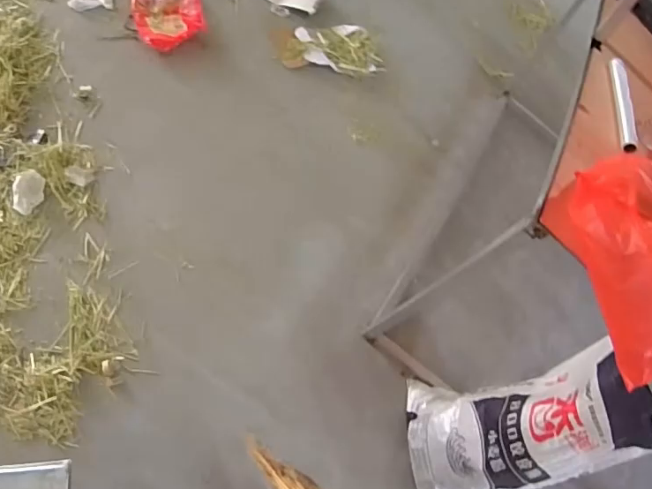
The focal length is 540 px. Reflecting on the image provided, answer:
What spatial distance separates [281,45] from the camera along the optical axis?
1892 mm

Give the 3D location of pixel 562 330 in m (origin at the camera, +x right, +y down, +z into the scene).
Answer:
(0.872, 0.300, 1.825)

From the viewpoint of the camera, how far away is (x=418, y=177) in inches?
72.55

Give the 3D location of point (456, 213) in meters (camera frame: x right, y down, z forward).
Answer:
(0.455, -0.104, 1.839)

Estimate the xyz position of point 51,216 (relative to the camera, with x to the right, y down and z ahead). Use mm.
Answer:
(-779, -82, 1412)

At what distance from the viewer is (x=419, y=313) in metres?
1.627

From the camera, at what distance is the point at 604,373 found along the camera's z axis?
102.9cm

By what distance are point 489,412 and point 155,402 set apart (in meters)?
0.848

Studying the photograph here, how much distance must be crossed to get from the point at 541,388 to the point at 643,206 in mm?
584

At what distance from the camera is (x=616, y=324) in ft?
2.520

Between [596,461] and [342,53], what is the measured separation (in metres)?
1.534

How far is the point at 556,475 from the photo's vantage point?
114.3 cm

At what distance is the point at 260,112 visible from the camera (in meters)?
1.754

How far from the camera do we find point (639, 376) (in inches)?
29.89

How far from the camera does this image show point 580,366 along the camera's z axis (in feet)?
3.792

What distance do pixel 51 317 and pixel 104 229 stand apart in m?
0.296

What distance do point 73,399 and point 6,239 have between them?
500 millimetres
